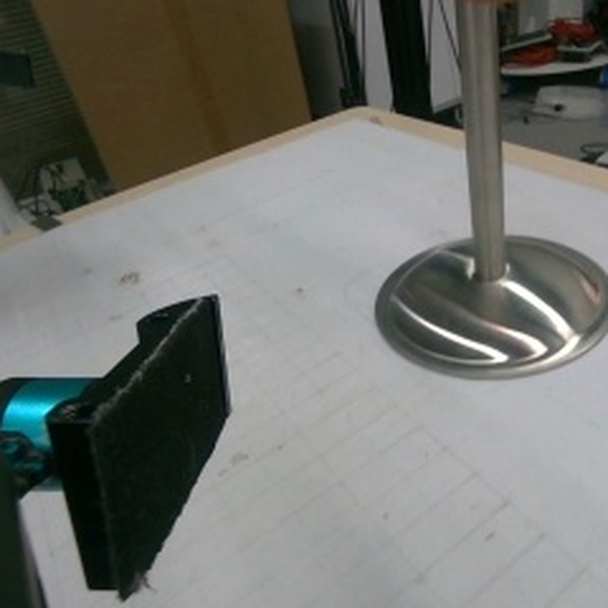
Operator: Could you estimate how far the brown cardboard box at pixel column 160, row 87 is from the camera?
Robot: About 175.3 cm.
